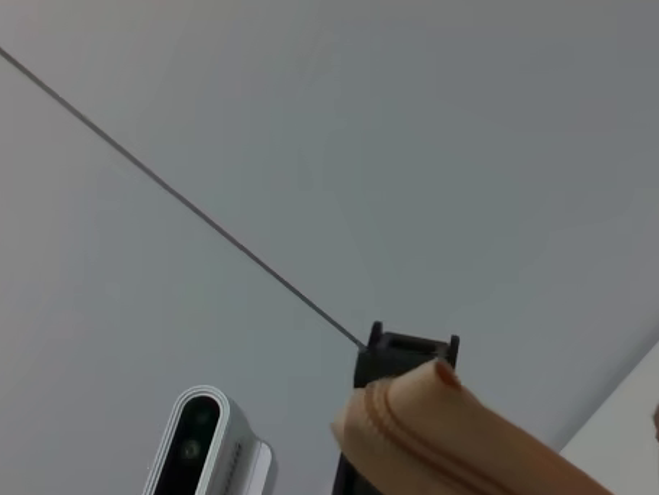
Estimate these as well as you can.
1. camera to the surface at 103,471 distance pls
~0.734 m.
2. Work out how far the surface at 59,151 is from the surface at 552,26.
~0.410 m.
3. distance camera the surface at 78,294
~0.716 m.
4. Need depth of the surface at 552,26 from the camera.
~0.719 m.
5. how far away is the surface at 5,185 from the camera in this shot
~0.703 m.
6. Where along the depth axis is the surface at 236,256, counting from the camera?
~0.722 m.
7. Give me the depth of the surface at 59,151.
~0.703 m.
